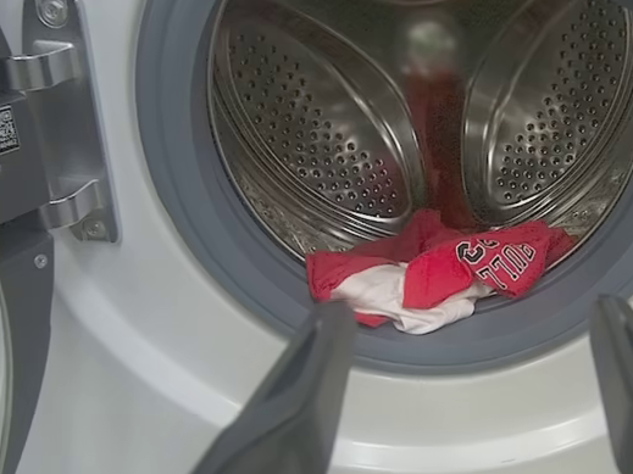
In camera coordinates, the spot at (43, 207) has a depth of thirty-three centimetres.
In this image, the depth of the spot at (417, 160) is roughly sixty-nine centimetres.
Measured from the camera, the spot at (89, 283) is forty centimetres away.
